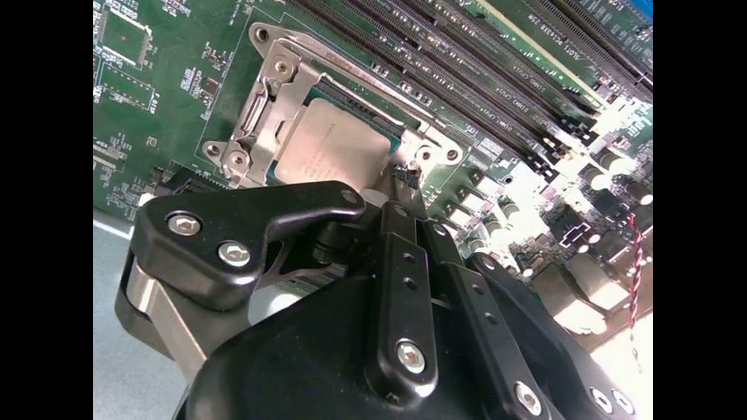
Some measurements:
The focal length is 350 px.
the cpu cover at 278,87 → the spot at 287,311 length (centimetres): 9.9
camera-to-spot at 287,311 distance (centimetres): 7.1
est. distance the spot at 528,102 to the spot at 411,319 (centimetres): 11.3
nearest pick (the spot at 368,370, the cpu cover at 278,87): spot at 368,370
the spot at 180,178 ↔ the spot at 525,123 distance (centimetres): 15.5
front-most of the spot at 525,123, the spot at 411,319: spot at 411,319
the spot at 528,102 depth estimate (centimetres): 14.4
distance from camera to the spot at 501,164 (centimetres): 16.3
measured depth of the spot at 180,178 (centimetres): 15.6
